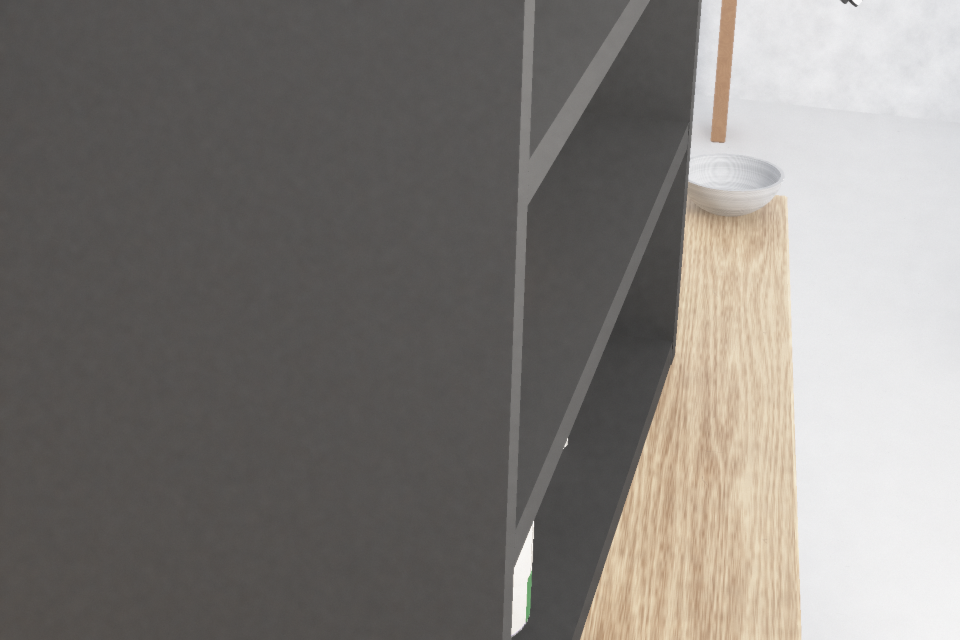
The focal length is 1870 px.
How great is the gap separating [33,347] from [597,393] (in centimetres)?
49.8

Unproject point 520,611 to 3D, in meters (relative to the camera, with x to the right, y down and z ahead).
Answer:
(0.019, 0.139, 0.887)

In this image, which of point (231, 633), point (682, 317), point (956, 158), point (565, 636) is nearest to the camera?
point (231, 633)

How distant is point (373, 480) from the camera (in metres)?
0.683

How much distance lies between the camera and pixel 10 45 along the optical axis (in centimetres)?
64.5

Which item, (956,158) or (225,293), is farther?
(956,158)

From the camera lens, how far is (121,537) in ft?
2.364

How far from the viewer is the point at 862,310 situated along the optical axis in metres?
3.112

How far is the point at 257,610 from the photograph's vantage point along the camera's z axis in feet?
2.360

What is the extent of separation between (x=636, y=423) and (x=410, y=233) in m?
0.480

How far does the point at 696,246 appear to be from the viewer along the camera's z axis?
1390 millimetres

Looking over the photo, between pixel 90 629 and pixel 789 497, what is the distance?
455mm

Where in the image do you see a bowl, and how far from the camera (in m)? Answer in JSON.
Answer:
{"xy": [732, 183], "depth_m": 1.485}

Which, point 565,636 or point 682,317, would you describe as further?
point 682,317

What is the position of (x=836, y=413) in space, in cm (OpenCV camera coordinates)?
(52.9, 13.9, 277.2)

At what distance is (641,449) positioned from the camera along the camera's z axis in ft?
3.595

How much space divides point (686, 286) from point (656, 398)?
0.641ft

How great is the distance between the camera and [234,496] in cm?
70.0
